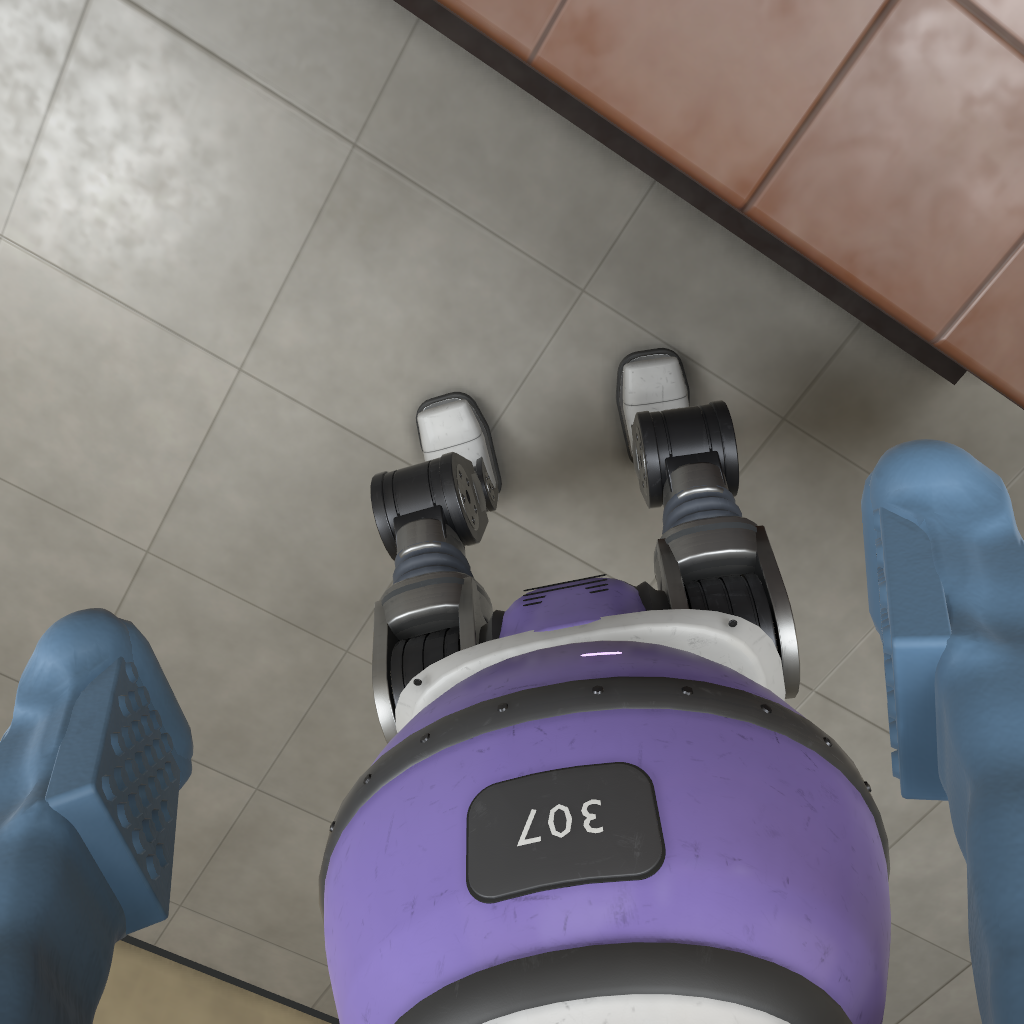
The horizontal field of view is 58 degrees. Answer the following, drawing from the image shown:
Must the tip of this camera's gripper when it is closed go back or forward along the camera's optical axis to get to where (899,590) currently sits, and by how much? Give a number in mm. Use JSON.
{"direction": "back", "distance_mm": 36}

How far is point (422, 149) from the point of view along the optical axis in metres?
1.355

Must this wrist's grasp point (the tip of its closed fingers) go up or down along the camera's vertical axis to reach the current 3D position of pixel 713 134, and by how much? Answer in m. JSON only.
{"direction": "up", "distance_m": 0.229}

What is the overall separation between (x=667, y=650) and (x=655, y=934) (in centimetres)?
25.3

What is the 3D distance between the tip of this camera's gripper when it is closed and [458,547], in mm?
1023

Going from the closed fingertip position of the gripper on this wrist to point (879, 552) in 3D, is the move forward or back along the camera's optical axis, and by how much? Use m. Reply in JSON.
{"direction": "back", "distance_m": 0.027}

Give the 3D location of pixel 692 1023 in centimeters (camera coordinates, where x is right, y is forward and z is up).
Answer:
(8.9, 45.9, -25.3)

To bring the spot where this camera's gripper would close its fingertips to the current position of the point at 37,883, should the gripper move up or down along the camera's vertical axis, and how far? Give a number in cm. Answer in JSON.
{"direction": "down", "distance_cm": 2.3}

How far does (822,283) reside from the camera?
4.449 feet

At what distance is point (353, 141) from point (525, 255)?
30.0cm

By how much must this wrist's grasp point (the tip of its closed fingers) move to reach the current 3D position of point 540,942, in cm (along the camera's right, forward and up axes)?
(1.6, 36.2, -21.7)

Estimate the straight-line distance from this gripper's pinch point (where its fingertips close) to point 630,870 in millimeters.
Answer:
426

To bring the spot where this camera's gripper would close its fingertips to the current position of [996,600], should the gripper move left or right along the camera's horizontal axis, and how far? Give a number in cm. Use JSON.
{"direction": "right", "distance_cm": 5.2}

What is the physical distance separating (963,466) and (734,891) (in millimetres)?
460

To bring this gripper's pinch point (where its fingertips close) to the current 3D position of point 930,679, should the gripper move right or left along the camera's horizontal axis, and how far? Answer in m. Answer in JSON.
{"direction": "right", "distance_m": 0.043}

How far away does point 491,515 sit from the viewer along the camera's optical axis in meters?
1.618

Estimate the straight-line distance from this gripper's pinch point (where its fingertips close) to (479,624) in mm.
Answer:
919

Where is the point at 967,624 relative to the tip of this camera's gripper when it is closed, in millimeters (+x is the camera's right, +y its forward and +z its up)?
(46, -43, 3)

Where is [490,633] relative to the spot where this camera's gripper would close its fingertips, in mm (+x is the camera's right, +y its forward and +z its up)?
(-22, 871, -118)

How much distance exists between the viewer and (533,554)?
65.00 inches
